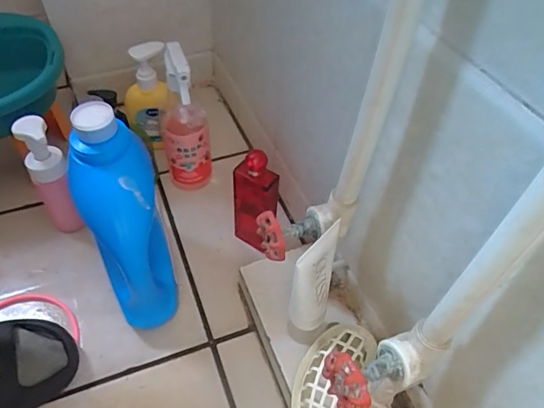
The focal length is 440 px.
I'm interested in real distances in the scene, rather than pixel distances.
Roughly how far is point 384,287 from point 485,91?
24.1 cm

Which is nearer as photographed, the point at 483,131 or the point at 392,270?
the point at 483,131

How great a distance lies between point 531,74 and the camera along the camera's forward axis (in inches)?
9.17

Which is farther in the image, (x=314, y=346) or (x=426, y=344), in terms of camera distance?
(x=314, y=346)

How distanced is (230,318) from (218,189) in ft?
0.723

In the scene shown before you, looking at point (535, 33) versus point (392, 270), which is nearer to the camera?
point (535, 33)

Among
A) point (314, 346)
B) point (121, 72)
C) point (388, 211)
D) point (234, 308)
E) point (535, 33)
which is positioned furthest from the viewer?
point (121, 72)

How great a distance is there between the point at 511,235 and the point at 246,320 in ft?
1.237

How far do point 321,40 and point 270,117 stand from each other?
22.0 centimetres

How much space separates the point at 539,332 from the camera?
274 mm

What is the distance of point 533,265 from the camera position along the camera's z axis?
0.263 meters

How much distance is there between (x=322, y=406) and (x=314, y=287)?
0.381 ft

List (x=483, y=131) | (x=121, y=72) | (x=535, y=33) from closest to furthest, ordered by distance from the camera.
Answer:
(x=535, y=33)
(x=483, y=131)
(x=121, y=72)

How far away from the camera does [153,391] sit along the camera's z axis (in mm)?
496

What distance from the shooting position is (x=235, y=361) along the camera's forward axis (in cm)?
52.6

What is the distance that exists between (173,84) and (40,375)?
367mm

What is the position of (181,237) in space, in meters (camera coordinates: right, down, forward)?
(-0.132, 0.049, 0.637)

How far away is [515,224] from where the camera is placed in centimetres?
23.8

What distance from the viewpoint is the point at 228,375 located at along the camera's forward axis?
0.516 meters

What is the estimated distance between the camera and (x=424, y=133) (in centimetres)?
32.2

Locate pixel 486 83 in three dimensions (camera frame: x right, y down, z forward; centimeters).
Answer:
(12.3, -6.9, 26.1)

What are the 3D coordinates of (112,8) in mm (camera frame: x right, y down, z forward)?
(-248, -304, 679)

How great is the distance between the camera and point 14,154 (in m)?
0.664
